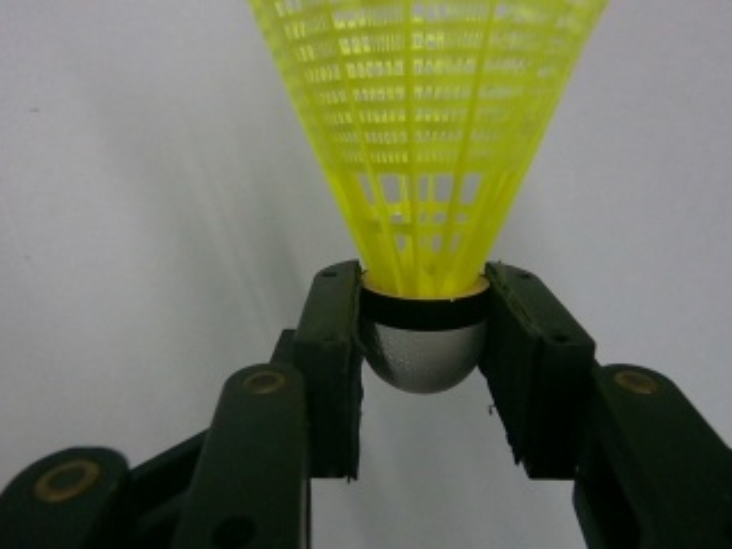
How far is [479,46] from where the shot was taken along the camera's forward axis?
5.6 cm

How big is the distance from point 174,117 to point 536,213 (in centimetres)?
12.7

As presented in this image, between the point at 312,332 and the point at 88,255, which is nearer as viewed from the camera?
the point at 312,332

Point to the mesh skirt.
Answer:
(428, 126)

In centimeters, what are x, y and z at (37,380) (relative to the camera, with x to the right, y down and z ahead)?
(-9.1, 3.0, 14.0)

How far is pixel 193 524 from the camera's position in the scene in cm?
4.7

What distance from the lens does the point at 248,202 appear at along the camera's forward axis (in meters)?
0.16

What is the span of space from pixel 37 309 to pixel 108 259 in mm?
23

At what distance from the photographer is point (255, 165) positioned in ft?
0.52

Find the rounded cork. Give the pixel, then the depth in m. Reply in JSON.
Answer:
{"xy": [424, 357], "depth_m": 0.082}

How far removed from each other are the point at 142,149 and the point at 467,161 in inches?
4.69

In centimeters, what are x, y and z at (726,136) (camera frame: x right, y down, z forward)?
(15.4, -5.9, 20.6)

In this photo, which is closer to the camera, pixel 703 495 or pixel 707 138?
pixel 703 495

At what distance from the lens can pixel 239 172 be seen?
0.16 m

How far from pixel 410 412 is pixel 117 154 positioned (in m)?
0.12

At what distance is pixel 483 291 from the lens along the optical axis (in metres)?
0.09

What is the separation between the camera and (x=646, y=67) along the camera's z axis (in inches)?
7.82

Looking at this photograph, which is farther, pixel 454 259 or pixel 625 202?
pixel 625 202

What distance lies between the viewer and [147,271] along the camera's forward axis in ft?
0.49
